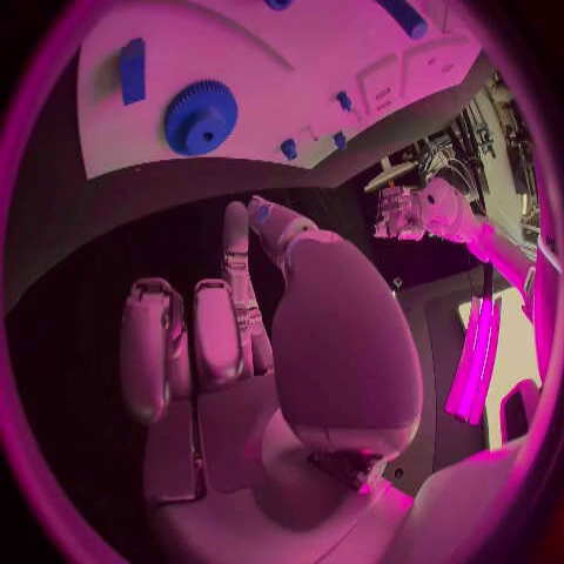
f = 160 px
In this photo, of the spot at (x=335, y=119) and the gear at (x=200, y=116), the one closer to the camera is the gear at (x=200, y=116).
In this photo, of the spot at (x=259, y=103) and the spot at (x=277, y=152), the one closer to the camera is the spot at (x=259, y=103).
In this photo, of the spot at (x=234, y=142) and the spot at (x=201, y=133), the one closer to the camera is the spot at (x=201, y=133).
The photo places the spot at (x=175, y=138) at a depth of 9 cm.
